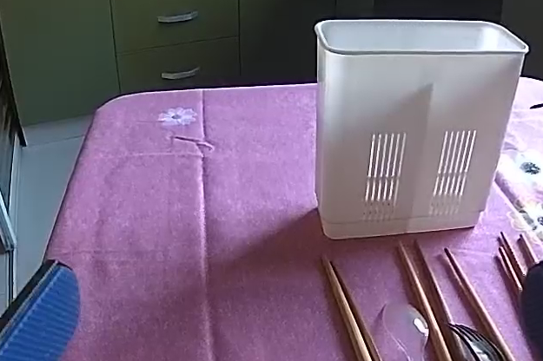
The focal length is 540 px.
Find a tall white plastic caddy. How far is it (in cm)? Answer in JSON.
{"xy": [416, 100], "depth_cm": 35.0}
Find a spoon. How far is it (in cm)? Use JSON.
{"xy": [407, 327], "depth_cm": 32.6}
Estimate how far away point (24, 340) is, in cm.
8.7
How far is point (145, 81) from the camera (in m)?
1.932
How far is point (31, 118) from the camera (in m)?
1.819
